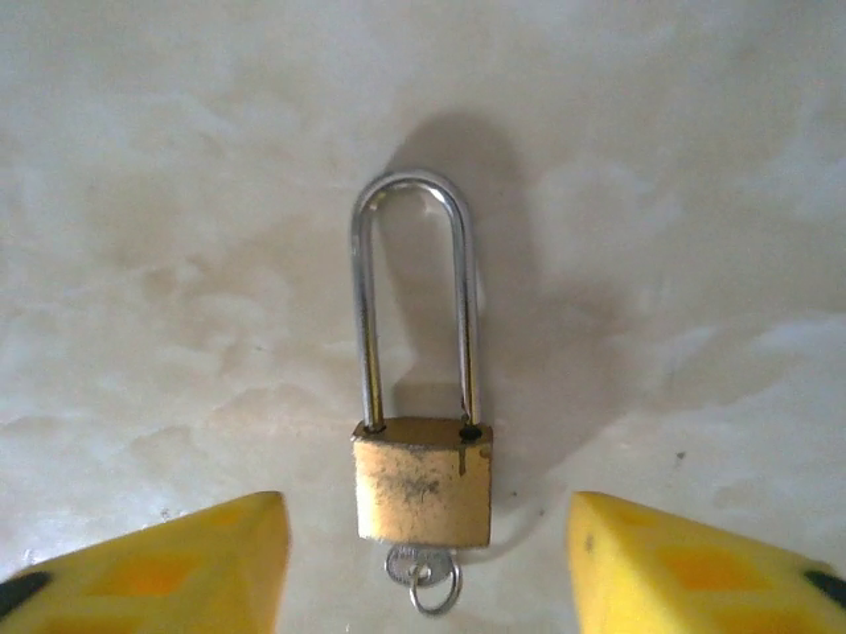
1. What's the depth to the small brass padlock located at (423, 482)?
10.7 centimetres
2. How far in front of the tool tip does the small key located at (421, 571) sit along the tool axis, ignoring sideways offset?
2.3 centimetres
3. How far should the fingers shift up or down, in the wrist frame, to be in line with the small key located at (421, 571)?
down by 4.3 centimetres
